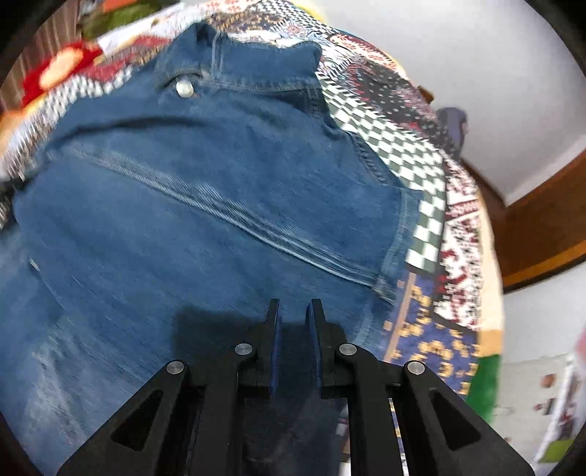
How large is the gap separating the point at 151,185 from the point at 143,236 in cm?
3.8

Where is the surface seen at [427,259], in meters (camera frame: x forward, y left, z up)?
(0.172, -0.115, -0.011)

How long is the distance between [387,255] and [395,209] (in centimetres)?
4.5

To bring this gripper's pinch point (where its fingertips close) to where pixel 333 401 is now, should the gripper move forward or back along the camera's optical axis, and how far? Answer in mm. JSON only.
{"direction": "back", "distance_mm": 26}

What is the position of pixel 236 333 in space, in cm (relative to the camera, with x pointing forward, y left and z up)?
(10.6, 3.0, -4.4)

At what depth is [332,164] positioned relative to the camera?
17.2cm

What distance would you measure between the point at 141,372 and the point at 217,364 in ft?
0.200

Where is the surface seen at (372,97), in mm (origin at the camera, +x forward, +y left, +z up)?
(255, -109, 212)

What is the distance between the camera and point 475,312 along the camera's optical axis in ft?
0.520

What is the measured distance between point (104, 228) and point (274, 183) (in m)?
0.122

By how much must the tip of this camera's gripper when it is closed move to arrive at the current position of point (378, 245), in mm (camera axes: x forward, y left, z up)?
(22, -57, 37)

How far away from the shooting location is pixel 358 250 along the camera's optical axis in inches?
5.68

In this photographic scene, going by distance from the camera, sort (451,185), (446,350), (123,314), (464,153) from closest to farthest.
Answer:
1. (123,314)
2. (446,350)
3. (451,185)
4. (464,153)

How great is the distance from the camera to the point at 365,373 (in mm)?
62

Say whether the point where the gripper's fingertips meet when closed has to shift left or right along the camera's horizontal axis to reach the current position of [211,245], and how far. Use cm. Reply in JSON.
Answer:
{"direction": "left", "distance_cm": 4.9}

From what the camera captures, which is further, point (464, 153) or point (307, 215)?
point (464, 153)

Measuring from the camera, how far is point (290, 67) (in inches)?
6.61

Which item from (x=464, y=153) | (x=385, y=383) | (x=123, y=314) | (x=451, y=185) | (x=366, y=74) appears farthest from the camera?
(x=464, y=153)

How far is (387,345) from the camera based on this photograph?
138mm

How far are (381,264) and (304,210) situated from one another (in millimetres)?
64

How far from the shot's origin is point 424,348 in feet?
0.454

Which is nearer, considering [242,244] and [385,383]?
[385,383]

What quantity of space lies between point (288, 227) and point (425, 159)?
20.7 centimetres

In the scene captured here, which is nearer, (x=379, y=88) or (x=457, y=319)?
(x=457, y=319)

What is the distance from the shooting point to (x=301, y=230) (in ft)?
0.449

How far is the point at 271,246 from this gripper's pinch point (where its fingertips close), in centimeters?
4.0

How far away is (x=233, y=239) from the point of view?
0.126m
